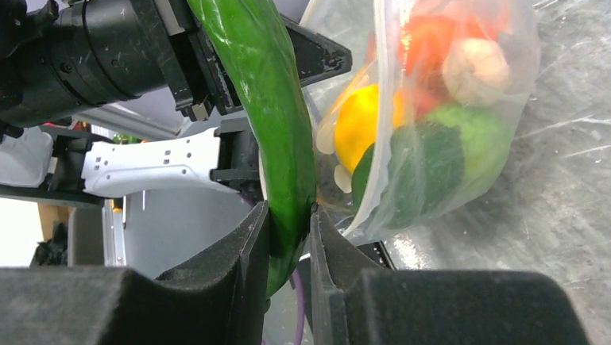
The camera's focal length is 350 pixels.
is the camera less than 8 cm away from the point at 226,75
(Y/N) N
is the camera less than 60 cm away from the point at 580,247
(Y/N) Y
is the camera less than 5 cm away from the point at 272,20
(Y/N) N
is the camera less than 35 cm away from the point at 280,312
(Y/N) N
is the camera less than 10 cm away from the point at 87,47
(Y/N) N
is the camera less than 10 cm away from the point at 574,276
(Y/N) N
